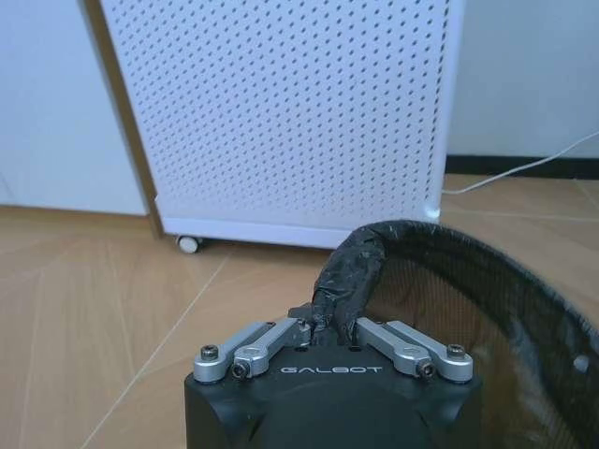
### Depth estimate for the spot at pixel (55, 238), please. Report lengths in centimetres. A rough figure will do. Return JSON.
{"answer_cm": 92}

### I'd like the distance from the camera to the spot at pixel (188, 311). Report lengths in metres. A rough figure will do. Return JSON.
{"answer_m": 0.67}

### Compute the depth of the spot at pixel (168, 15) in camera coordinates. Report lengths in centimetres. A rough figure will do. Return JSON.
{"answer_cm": 56}

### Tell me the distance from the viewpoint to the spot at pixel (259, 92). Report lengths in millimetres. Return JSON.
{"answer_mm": 588}

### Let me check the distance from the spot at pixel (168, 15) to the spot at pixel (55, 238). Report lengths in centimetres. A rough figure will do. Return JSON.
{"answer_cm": 65}

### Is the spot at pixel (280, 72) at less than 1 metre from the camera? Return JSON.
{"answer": true}

